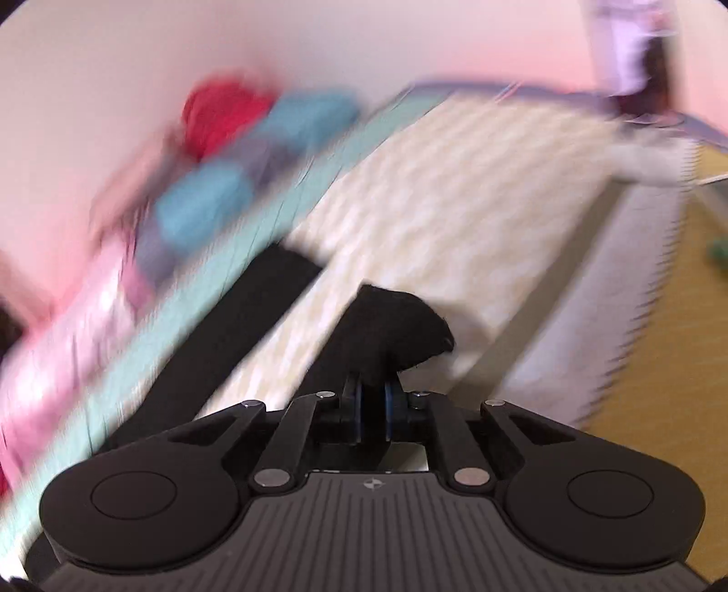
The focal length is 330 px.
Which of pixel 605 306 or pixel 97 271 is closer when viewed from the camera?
pixel 605 306

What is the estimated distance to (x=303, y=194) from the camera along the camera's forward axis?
41.1 centimetres

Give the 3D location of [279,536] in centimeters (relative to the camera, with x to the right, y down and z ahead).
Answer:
(-1.4, 3.7, 4.1)

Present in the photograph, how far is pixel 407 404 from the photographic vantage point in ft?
0.316

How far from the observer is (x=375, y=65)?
2.368 feet

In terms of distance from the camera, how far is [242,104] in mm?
1098

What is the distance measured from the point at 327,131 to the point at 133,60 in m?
0.935

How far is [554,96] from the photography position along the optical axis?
0.339 metres

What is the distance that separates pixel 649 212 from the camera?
172mm

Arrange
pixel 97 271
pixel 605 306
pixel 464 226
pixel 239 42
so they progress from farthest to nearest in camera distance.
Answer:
pixel 239 42
pixel 97 271
pixel 464 226
pixel 605 306

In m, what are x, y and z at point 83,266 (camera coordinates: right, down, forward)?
(-1.245, -0.131, 1.062)

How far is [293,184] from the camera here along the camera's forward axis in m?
0.450

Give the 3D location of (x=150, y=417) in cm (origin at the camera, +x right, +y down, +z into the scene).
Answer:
(-23.5, 12.7, 28.7)

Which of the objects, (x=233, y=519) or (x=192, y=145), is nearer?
(x=233, y=519)

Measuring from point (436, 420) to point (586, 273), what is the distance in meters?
0.154

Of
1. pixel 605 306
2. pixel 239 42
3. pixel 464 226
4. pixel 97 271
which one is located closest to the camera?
pixel 605 306

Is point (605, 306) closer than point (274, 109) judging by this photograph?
Yes

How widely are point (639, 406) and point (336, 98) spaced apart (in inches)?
41.58

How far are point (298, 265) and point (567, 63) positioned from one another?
0.519 metres

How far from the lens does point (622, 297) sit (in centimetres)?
15.3

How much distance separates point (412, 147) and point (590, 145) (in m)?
0.200

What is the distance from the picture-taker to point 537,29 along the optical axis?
0.368 m

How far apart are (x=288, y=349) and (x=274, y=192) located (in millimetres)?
287
